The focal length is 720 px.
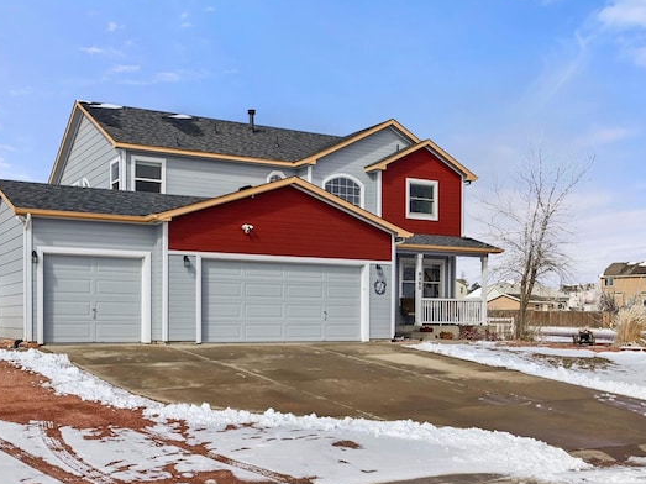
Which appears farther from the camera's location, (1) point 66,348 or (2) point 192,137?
(2) point 192,137

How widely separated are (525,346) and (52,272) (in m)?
13.0

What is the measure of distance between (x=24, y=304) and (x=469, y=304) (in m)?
14.3

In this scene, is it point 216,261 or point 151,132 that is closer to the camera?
point 216,261

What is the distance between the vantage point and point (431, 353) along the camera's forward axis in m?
17.5

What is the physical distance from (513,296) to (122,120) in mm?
55976

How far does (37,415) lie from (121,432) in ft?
4.93

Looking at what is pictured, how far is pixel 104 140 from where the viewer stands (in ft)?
76.1

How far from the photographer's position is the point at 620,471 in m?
8.22

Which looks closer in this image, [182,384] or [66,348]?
[182,384]

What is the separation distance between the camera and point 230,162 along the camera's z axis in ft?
78.4

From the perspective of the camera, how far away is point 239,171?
24.1m

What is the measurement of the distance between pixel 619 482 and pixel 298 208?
13323 millimetres

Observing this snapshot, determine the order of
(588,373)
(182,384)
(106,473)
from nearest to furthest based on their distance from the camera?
(106,473), (182,384), (588,373)

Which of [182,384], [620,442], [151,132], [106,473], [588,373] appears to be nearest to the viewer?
[106,473]

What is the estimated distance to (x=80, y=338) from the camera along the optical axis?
16.8 m

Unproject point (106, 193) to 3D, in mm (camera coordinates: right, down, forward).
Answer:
(-5678, -1282, 18816)

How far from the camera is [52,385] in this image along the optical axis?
456 inches

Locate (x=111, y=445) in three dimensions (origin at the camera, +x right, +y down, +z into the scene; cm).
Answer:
(-241, 231, 813)

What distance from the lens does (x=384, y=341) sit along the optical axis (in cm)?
2073

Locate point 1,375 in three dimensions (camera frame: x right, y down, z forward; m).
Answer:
(-5.50, 2.29, 12.23)

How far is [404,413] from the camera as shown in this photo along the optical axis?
10.9m

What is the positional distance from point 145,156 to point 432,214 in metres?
10.4
